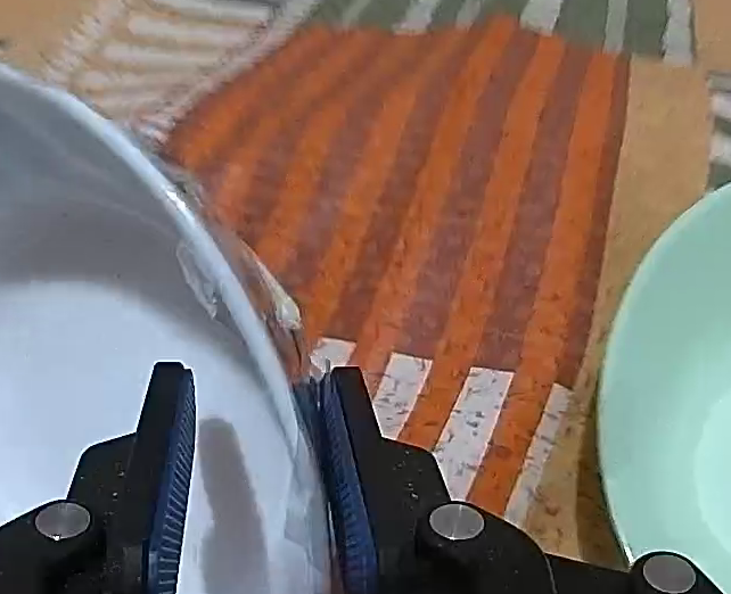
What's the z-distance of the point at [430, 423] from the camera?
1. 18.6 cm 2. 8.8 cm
1.
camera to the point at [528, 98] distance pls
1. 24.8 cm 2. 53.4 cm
1.
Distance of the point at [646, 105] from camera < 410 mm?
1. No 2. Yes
2.
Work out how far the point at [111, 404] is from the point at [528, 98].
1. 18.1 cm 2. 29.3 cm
1.
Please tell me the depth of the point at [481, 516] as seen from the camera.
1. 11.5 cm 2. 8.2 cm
2.
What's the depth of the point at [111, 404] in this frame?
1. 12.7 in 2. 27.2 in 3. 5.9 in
3.
